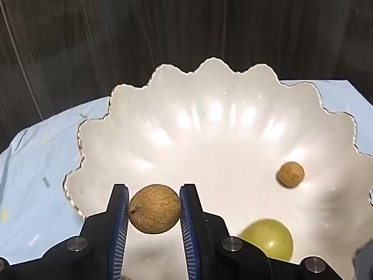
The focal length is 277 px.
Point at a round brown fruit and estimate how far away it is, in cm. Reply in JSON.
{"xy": [155, 208], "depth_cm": 10.5}
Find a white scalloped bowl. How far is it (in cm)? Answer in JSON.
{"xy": [202, 105], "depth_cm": 32.4}
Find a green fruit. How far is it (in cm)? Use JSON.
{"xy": [269, 238], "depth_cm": 18.1}
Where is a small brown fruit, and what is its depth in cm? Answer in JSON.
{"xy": [291, 174], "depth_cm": 24.7}
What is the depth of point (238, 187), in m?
0.27
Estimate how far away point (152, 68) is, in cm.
52.1
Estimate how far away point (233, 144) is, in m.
0.31
